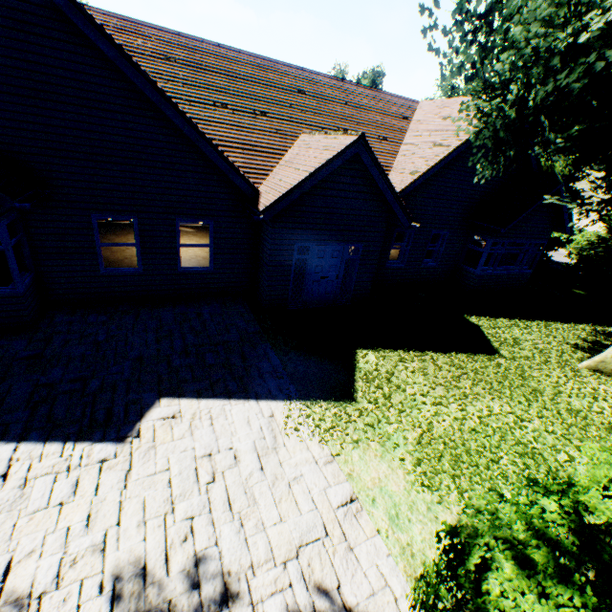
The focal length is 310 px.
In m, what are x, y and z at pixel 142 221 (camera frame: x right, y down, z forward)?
(-4.50, -2.32, 8.39)

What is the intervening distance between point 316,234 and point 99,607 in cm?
866

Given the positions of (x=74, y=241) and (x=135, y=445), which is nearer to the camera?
(x=135, y=445)

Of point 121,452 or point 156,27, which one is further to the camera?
point 156,27

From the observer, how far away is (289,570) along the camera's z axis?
12.7 ft

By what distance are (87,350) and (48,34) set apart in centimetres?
657

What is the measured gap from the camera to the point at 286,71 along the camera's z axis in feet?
40.1

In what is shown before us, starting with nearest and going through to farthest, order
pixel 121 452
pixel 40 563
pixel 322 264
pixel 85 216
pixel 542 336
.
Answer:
pixel 40 563 < pixel 121 452 < pixel 85 216 < pixel 322 264 < pixel 542 336

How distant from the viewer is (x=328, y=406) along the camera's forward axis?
643 centimetres

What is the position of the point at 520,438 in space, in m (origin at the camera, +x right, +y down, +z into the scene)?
(4.52, 2.79, 6.44)

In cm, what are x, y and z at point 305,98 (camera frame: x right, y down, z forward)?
(-2, -812, 1195)

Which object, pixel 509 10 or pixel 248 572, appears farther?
pixel 509 10

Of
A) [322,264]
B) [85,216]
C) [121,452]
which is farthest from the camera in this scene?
[322,264]

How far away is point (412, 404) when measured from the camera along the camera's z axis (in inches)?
268

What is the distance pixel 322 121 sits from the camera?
1173 centimetres

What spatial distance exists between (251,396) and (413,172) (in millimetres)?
9694

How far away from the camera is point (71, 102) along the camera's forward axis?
6.77 m

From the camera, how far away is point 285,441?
5.58 metres

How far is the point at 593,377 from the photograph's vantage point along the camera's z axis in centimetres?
904

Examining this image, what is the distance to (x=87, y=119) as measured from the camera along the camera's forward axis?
7000 millimetres

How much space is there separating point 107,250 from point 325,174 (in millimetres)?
9995

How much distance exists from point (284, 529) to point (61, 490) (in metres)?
3.20

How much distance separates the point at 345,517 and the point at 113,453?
3.78 meters
